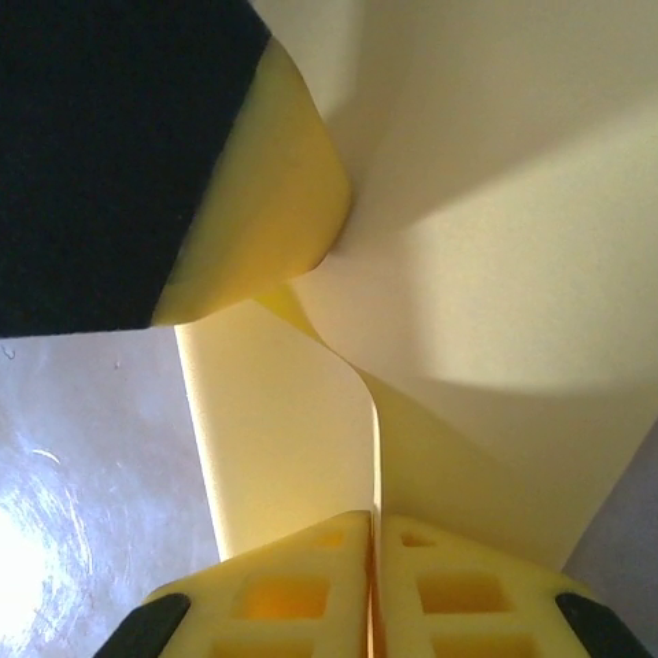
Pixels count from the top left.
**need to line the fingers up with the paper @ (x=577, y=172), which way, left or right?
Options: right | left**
right

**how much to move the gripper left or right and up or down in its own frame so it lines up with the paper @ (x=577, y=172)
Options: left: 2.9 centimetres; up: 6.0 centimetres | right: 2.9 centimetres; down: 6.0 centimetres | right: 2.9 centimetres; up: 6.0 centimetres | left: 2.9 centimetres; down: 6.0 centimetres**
right: 2.9 centimetres; up: 6.0 centimetres

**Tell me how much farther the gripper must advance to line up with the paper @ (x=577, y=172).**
1.1 centimetres.

